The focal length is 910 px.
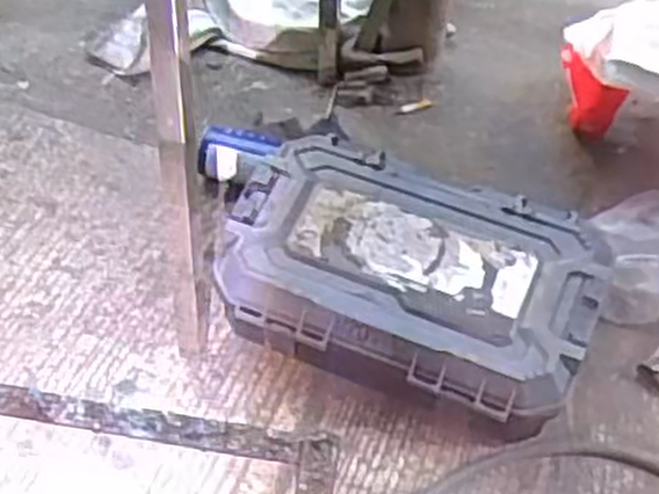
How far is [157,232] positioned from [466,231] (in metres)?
0.380

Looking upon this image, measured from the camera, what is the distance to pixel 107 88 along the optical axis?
1252 mm

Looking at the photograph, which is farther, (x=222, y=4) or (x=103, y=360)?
(x=222, y=4)

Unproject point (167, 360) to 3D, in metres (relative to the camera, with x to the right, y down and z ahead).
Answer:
(-0.171, 0.120, 0.957)

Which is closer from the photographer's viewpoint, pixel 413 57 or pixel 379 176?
pixel 379 176

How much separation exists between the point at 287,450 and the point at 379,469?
0.335 m

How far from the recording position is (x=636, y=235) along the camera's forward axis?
1077 millimetres

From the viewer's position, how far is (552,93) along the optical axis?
1.258m

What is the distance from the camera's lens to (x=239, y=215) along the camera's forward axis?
932mm

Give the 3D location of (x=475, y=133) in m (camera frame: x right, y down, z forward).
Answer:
(0.191, -0.148, 1.197)

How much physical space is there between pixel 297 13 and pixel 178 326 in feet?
1.781

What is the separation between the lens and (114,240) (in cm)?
106.9

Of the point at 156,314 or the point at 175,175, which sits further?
the point at 156,314

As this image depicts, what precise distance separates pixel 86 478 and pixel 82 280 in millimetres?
250

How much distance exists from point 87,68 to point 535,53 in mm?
648

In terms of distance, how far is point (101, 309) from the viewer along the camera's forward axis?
0.999 metres

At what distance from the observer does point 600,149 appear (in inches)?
47.56

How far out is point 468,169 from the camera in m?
1.170

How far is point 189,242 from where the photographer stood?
33.91 inches

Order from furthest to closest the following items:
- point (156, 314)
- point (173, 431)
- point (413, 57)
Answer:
point (413, 57) > point (156, 314) > point (173, 431)

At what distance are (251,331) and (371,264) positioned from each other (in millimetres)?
146

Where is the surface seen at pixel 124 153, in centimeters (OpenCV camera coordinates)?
(-26.6, -12.1, 117.5)

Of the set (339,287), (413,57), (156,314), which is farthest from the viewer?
(413,57)
